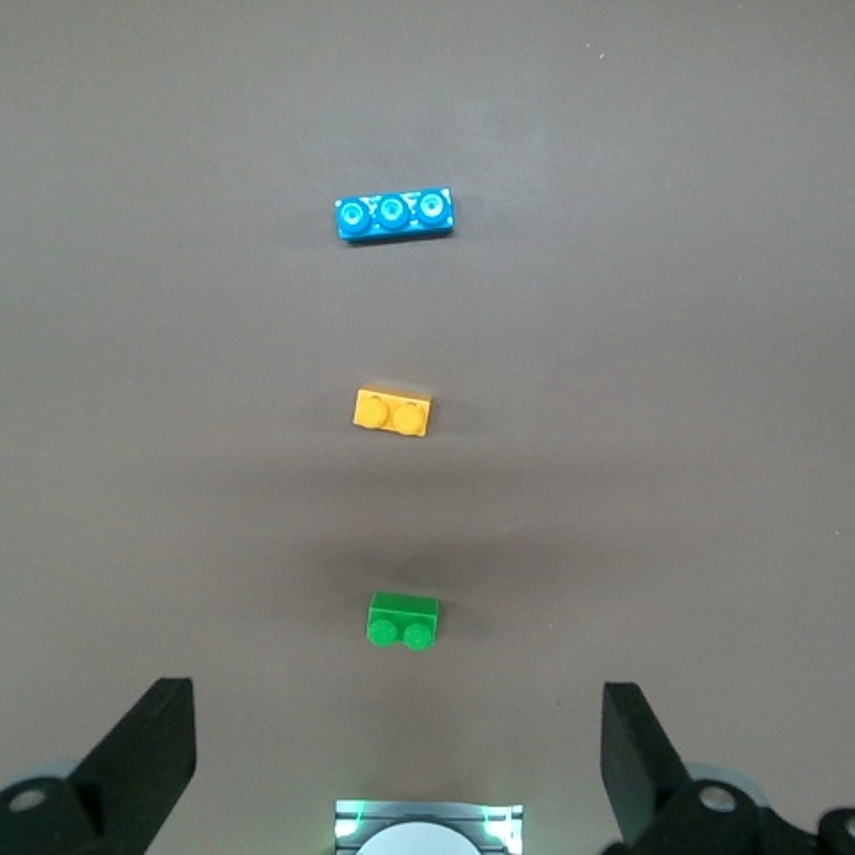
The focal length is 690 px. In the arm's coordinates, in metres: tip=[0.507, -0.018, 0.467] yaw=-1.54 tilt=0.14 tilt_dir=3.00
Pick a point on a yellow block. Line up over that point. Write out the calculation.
Yellow block: pixel (392, 412)
Spot straight below the gripper: (446, 386)
Offset right in the image ≈ -0.046 m
Offset up in the image ≈ -0.016 m
Image right, in the arm's axes = (cos(yaw), sin(yaw)) = (cos(-1.54), sin(-1.54)) = (0.031, -1.000)
Image up, in the arm's axes = (-sin(yaw), cos(yaw)) = (1.000, 0.031)
Move = offset right * image right + offset up * image up = -0.046 * (0.031, -1.000) + (-0.016) * (1.000, 0.031) = (-0.017, 0.046) m
Target = tip + move = (0.507, -0.018) + (-0.017, 0.046) = (0.490, 0.028) m
Length of the move = sqrt((-0.017)^2 + 0.046^2) = 0.049 m
Lined up before the move (within 0.02 m)? 0.049 >= 0.02, so no
